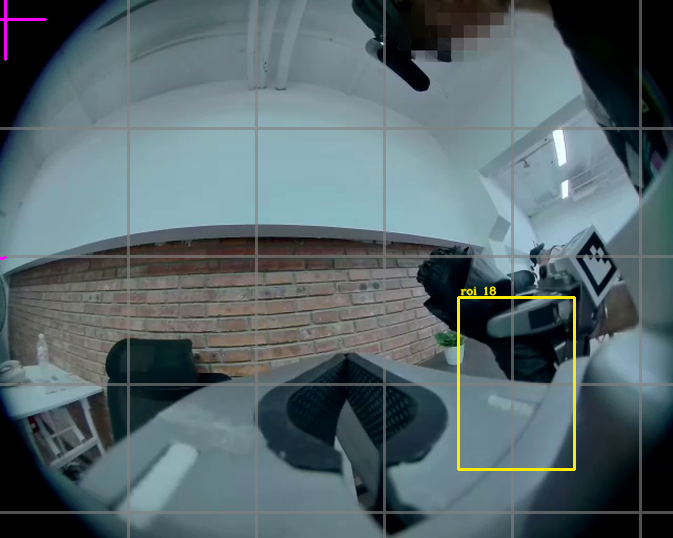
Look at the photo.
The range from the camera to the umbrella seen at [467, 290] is 0.14 meters.
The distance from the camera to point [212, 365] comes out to 0.44 meters.
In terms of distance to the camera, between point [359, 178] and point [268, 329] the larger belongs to point [359, 178].
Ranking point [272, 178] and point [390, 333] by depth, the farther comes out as point [390, 333].
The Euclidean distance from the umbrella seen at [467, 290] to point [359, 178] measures 0.71 meters.
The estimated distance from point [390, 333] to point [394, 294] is 0.19 meters.
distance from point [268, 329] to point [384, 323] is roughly 0.50 meters
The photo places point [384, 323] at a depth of 0.70 meters.
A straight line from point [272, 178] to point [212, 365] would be 0.75 meters long.
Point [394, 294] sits 0.76 meters from the camera.
